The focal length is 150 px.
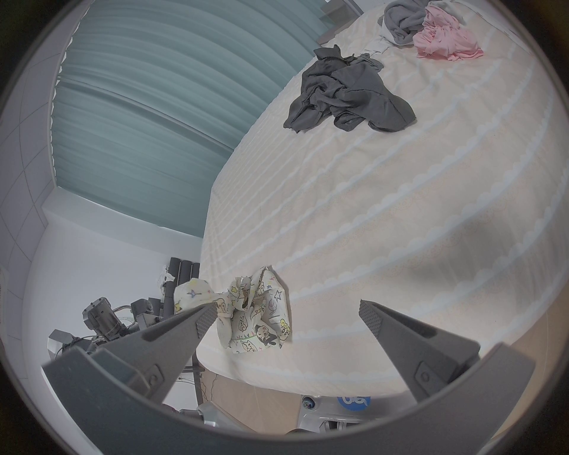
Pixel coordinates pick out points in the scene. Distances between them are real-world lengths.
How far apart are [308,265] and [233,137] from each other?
61.34 inches

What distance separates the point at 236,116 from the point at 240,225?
48.74 inches

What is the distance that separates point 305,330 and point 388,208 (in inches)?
9.74

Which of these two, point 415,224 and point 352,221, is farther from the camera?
point 352,221

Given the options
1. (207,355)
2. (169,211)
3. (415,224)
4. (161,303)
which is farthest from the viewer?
(169,211)

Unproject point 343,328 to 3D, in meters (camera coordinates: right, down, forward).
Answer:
(0.091, 0.153, 0.199)

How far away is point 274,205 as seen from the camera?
1.469ft

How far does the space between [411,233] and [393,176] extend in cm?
9.9

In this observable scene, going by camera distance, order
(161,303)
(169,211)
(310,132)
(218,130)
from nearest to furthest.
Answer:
1. (310,132)
2. (218,130)
3. (161,303)
4. (169,211)

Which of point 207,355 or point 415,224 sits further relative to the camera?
point 207,355

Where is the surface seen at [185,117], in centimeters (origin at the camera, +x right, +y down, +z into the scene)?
(-91.7, -102.0, 107.7)

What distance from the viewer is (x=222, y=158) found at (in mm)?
1517

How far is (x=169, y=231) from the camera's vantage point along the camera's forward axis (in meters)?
2.110

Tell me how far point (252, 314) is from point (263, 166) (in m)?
0.538

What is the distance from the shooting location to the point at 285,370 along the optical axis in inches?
9.40

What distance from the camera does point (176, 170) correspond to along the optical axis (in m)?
1.472

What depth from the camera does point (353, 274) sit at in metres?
0.220

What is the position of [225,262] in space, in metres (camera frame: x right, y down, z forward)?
(-0.234, 0.141, 0.587)

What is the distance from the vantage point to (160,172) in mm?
1417

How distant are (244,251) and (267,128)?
2.230 ft

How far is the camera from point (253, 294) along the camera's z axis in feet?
1.116

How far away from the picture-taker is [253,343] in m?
0.300

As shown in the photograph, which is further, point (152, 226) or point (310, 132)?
point (152, 226)
